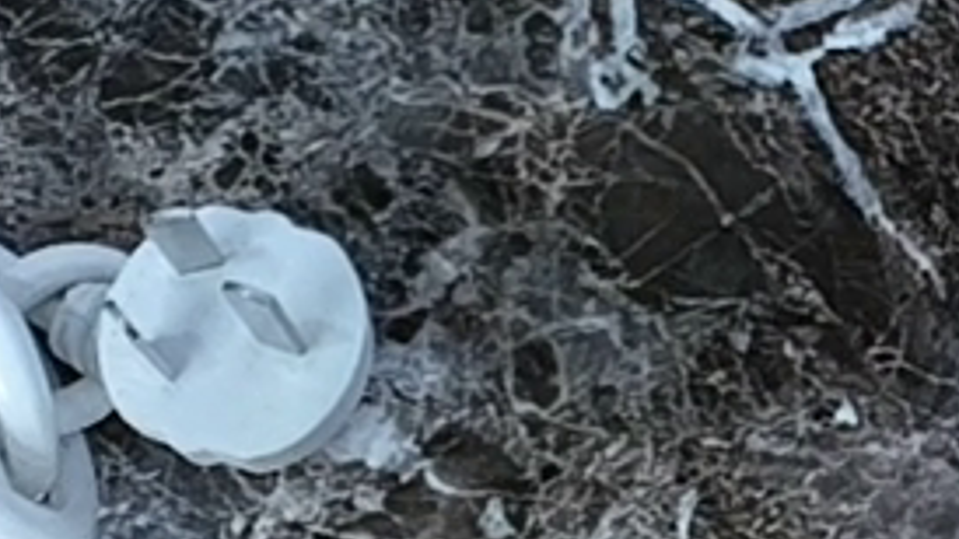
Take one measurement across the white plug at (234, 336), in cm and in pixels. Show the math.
Real span: about 3.2 cm
Edge pixels: (216, 462), (252, 212)
Apparent span = sqrt((252 - 216)^2 + (462 - 212)^2) = 253 px
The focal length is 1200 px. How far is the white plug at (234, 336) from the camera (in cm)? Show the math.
Depth = focal length * real span / apparent span = 1200 * 3.2 / 253 = 15.2 cm
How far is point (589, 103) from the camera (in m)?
0.191
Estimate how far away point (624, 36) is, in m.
0.192
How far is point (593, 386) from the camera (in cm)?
18.9
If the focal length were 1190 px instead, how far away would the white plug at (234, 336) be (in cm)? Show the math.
Depth = focal length * real span / apparent span = 1190 * 3.2 / 253 = 15.1 cm
